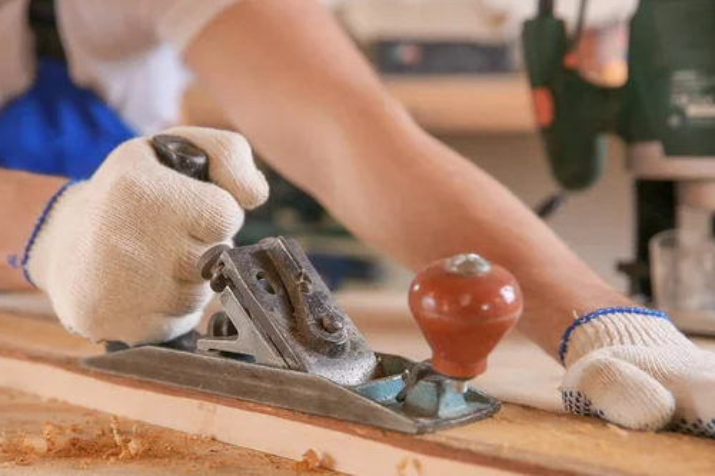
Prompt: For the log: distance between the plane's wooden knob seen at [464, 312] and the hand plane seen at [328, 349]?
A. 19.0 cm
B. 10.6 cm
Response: B.

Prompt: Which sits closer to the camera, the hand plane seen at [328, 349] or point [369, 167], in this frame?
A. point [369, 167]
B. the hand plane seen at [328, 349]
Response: B.

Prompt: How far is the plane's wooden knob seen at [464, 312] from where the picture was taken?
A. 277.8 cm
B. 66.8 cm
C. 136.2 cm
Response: B.

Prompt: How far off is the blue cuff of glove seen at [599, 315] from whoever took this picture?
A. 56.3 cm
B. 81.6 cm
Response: B.

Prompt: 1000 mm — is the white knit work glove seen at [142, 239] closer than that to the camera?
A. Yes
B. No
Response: A.

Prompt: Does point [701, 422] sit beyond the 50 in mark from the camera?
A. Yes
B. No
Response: B.

